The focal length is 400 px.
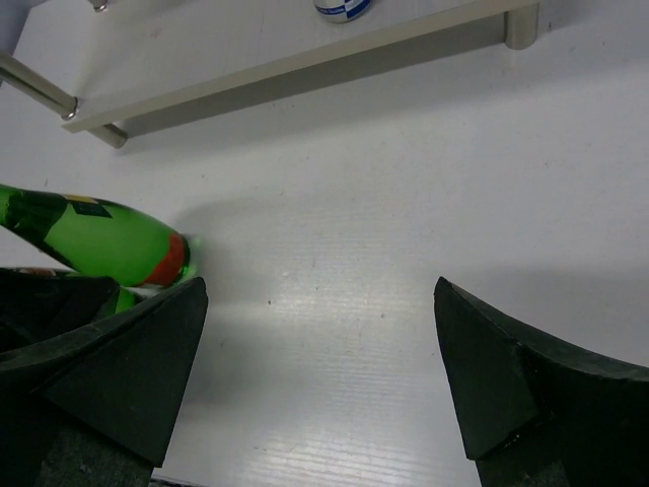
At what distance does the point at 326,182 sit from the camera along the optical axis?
354 millimetres

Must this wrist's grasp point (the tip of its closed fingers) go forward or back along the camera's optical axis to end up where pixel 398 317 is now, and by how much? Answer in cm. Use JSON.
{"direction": "forward", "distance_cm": 14.2}

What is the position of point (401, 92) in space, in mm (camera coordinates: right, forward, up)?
(60, 351, 131)

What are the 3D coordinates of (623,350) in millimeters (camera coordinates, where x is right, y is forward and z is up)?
(170, 232, -64)

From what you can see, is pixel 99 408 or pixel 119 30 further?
pixel 119 30

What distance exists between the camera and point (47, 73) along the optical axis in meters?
0.640

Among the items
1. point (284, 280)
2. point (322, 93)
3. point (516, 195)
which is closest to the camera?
point (516, 195)

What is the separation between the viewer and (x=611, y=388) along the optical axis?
53 mm

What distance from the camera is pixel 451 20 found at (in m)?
0.286

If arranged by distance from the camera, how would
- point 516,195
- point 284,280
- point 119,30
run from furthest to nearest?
point 119,30 > point 284,280 > point 516,195

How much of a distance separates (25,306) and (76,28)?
0.589 meters

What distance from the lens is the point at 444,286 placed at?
0.138 m

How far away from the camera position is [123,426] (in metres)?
0.093

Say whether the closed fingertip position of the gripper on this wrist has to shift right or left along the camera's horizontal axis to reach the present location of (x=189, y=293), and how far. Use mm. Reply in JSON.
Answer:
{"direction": "left", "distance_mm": 43}

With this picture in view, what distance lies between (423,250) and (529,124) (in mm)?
123

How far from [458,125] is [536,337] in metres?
0.262

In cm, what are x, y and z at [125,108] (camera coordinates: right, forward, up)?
(-21.2, 40.4, 13.6)

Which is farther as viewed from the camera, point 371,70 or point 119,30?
point 119,30

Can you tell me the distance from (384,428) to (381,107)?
10.28 inches

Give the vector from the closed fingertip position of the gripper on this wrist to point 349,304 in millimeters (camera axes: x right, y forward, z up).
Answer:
(18, 160, -30)

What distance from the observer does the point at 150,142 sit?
1.549ft

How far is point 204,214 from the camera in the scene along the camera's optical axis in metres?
0.401

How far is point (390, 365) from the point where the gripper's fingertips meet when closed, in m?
0.157

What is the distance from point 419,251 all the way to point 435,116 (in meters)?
0.117

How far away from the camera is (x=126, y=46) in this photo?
438 millimetres

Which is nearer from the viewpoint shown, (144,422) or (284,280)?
(144,422)

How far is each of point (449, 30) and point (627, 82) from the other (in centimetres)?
14.7
